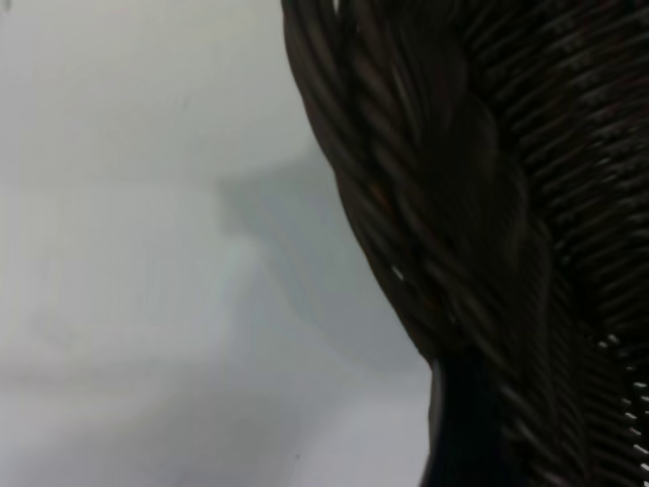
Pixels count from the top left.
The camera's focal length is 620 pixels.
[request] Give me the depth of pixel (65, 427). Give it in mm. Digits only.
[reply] 255
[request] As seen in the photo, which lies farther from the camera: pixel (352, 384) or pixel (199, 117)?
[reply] pixel (352, 384)
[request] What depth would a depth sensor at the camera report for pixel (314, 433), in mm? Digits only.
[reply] 250
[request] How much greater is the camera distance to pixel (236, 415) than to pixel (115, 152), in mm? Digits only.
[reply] 35
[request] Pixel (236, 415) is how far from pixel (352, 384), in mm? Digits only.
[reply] 49
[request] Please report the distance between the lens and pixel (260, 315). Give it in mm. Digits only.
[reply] 232
